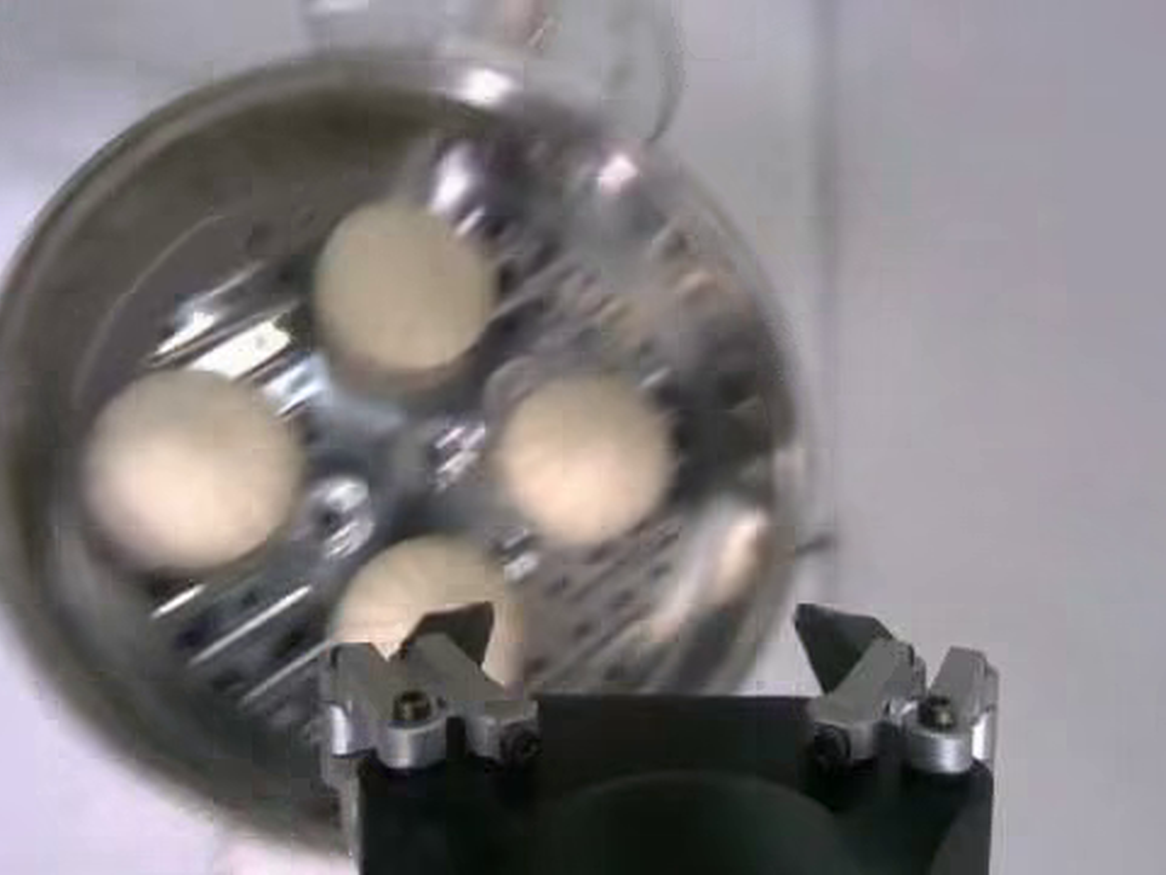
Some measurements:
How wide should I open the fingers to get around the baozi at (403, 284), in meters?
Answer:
0.076 meters
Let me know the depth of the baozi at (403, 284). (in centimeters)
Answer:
33.7 centimeters
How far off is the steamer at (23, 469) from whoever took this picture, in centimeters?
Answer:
26.6 centimeters
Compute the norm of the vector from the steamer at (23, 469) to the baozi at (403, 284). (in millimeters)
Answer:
152 millimeters
